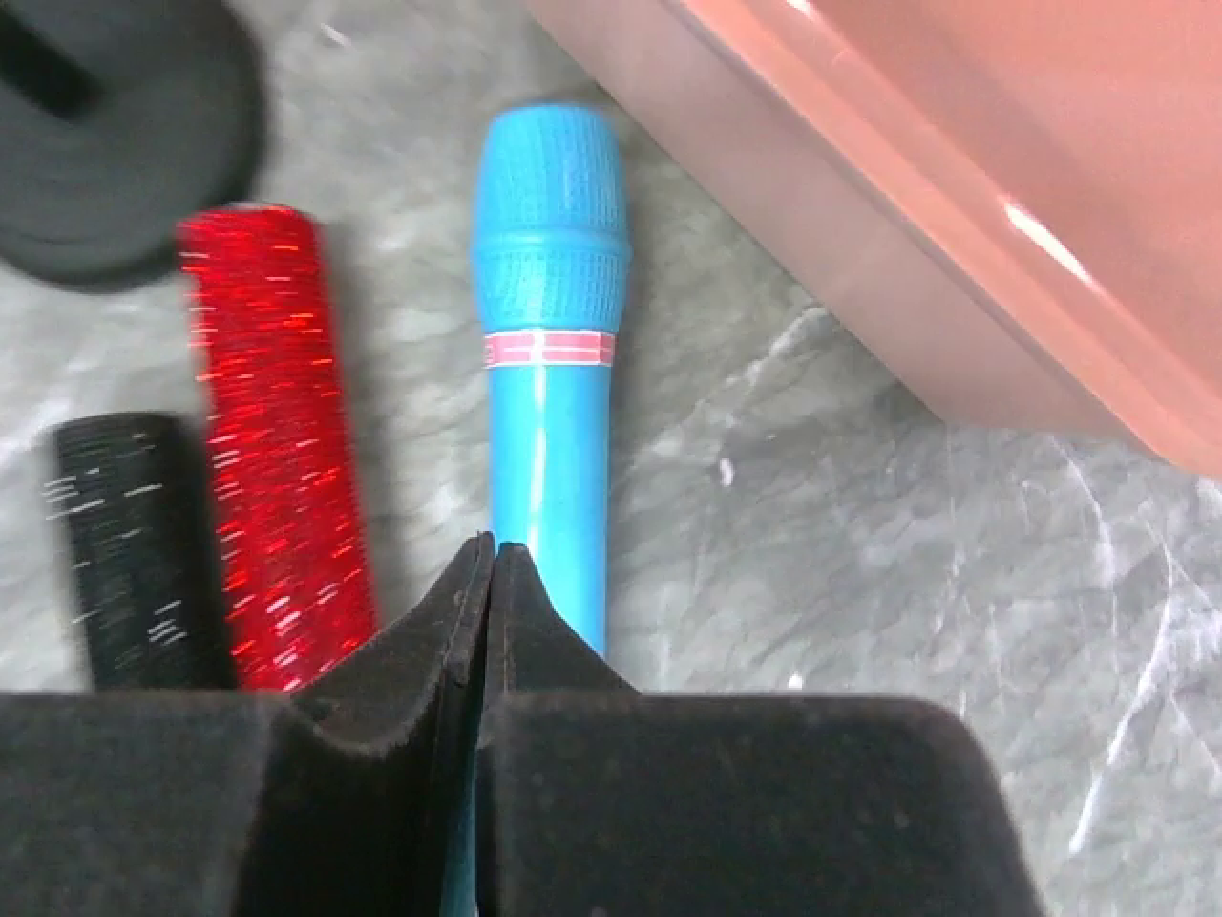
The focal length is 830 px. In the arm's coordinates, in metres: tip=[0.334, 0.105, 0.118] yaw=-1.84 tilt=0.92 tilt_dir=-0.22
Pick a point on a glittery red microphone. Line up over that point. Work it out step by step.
Glittery red microphone: pixel (300, 606)
Going straight down, the gripper lands at: (533, 532)
Error right in the picture: about -0.060 m
Error up in the picture: about -0.018 m
Picture right, in the arm's axes = (cos(yaw), sin(yaw)) = (cos(-1.84), sin(-1.84)) = (-0.266, -0.964)
Picture up, in the arm's axes = (-sin(yaw), cos(yaw)) = (0.964, -0.266)
Move = error right * picture right + error up * picture up = -0.060 * (-0.266, -0.964) + (-0.018) * (0.964, -0.266) = (-0.001, 0.063) m
Goal = tip + move = (0.334, 0.105) + (-0.001, 0.063) = (0.333, 0.168) m
Length of the move = sqrt((-0.001)^2 + 0.063^2) = 0.063 m
Lined up before moving (within 0.02 m)? 0.063 >= 0.02, so no
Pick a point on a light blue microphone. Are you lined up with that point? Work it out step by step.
Light blue microphone: pixel (548, 234)
Going straight down, the gripper lands at: (533, 532)
Error right in the picture: about 0.007 m
Error up in the picture: about 0.080 m
Picture right, in the arm's axes = (cos(yaw), sin(yaw)) = (cos(-1.84), sin(-1.84)) = (-0.266, -0.964)
Picture up, in the arm's axes = (-sin(yaw), cos(yaw)) = (0.964, -0.266)
Move = error right * picture right + error up * picture up = 0.007 * (-0.266, -0.964) + 0.080 * (0.964, -0.266) = (0.075, -0.028) m
Goal = tip + move = (0.334, 0.105) + (0.075, -0.028) = (0.409, 0.077) m
Length of the move = sqrt(0.075^2 + (-0.028)^2) = 0.080 m
Lined up (within 0.02 m)? 0.080 >= 0.02, so no
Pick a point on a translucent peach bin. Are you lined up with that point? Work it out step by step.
Translucent peach bin: pixel (1020, 170)
Going straight down, the gripper lands at: (533, 532)
Error right in the picture: about 0.089 m
Error up in the picture: about 0.065 m
Picture right, in the arm's axes = (cos(yaw), sin(yaw)) = (cos(-1.84), sin(-1.84)) = (-0.266, -0.964)
Picture up, in the arm's axes = (-sin(yaw), cos(yaw)) = (0.964, -0.266)
Move = error right * picture right + error up * picture up = 0.089 * (-0.266, -0.964) + 0.065 * (0.964, -0.266) = (0.039, -0.103) m
Goal = tip + move = (0.334, 0.105) + (0.039, -0.103) = (0.373, 0.002) m
Length of the move = sqrt(0.039^2 + (-0.103)^2) = 0.110 m
Lined up (within 0.02 m)? 0.110 >= 0.02, so no
